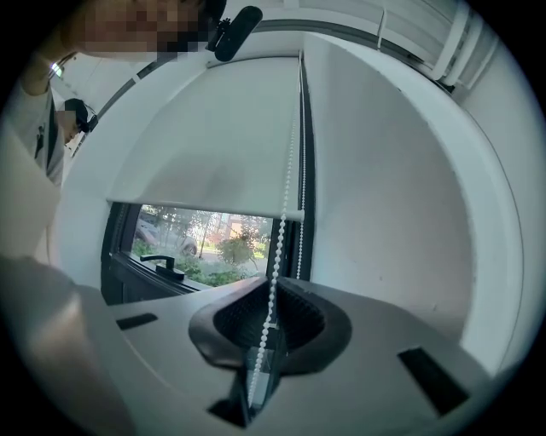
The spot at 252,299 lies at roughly 0.08m from the camera.
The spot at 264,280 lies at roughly 0.10m from the camera.
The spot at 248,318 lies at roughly 0.07m from the camera.
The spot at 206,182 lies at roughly 0.28m from the camera.
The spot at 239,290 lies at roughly 0.07m from the camera.
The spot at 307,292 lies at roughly 0.07m from the camera.
